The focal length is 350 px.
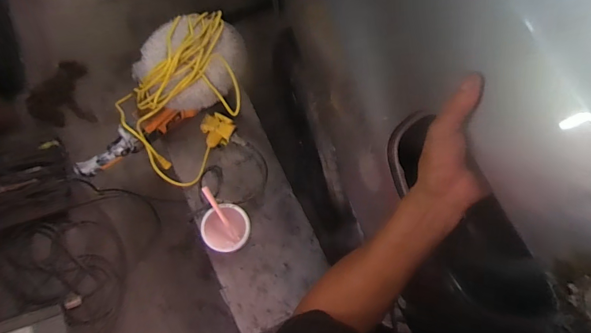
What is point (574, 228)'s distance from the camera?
0.944 feet

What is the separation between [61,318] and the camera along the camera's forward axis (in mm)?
1217

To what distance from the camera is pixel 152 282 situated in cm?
137.4

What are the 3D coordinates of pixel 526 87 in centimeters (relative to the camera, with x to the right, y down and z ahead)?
(19.8, -6.7, 30.2)

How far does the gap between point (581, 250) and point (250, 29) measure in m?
1.660

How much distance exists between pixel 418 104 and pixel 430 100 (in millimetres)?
17

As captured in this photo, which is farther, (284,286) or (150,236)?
(150,236)

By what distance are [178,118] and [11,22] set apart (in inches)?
50.42

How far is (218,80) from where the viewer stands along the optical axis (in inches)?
30.05

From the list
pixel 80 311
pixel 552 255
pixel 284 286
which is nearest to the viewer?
pixel 552 255

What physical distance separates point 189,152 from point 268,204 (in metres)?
0.230

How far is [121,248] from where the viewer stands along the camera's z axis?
1.396m

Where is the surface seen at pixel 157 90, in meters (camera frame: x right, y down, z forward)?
(-0.286, -0.157, 0.733)

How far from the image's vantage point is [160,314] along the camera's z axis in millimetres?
1395

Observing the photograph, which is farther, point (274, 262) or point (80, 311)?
point (80, 311)

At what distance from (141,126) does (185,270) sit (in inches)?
30.83

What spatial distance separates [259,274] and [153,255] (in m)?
0.722

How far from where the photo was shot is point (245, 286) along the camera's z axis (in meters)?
0.812

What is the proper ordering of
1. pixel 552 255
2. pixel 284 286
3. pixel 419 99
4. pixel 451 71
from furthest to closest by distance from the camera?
pixel 284 286 > pixel 419 99 > pixel 451 71 > pixel 552 255

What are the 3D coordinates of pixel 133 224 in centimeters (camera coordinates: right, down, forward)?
(-63.8, 22.6, 139.2)

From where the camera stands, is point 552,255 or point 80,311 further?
point 80,311

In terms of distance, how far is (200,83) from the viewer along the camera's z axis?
75.5 centimetres

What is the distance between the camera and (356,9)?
1.515ft
